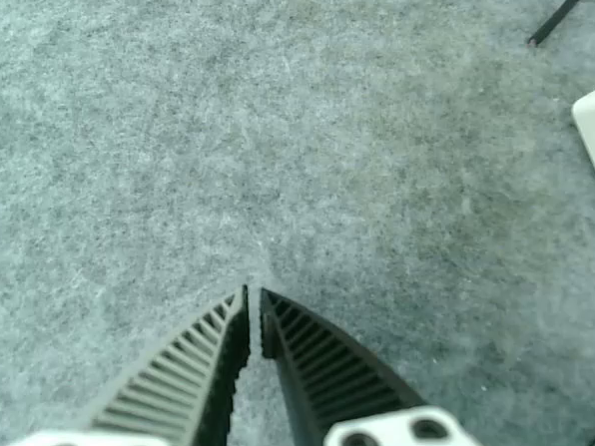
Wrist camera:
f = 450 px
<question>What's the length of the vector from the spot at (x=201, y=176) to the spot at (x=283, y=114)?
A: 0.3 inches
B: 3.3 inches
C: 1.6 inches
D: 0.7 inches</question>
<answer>C</answer>
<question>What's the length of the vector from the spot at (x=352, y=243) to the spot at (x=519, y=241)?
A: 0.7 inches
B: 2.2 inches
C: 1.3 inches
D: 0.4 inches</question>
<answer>B</answer>
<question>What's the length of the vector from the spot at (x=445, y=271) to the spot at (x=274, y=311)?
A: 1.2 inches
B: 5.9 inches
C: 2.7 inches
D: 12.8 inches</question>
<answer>C</answer>
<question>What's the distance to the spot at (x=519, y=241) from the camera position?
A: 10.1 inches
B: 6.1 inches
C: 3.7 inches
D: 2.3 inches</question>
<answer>B</answer>
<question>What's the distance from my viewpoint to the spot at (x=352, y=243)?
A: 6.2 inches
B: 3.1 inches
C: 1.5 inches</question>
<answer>A</answer>
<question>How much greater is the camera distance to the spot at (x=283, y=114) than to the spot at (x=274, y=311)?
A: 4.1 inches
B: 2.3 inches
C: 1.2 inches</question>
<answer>B</answer>
